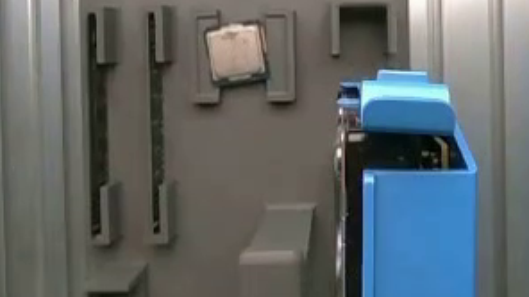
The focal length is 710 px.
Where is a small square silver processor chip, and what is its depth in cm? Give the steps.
Pixel: (236, 45)
Opposite edges: (232, 23), (241, 82)
Apparent size = √((241 - 232)² + (82 - 23)²) = 60 px
Physical size ≈ 3.6 cm
Distance = focal length × physical size / apparent size = 710 × 3.6 / 60 = 42.6 cm
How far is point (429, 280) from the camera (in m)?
0.12
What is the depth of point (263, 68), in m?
0.44
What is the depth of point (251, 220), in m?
0.45
